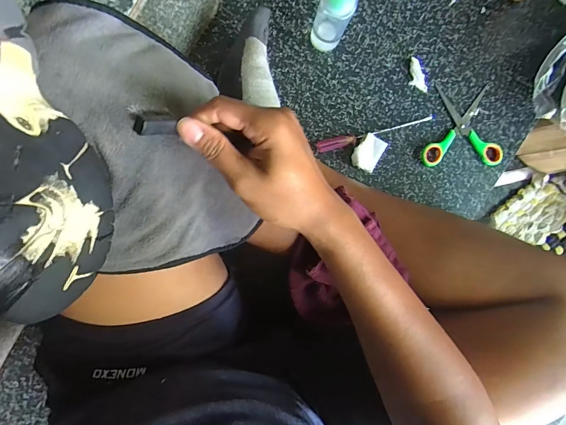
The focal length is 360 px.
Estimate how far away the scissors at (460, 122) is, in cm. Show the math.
Opposite edges: (420, 153), (503, 153)
Physical size across the view ≈ 12.7 cm
Size in pixels = 503 - 420 = 83 px
Depth = focal length × physical size / size in pixels = 360 × 12.7 / 83 = 55.1 cm
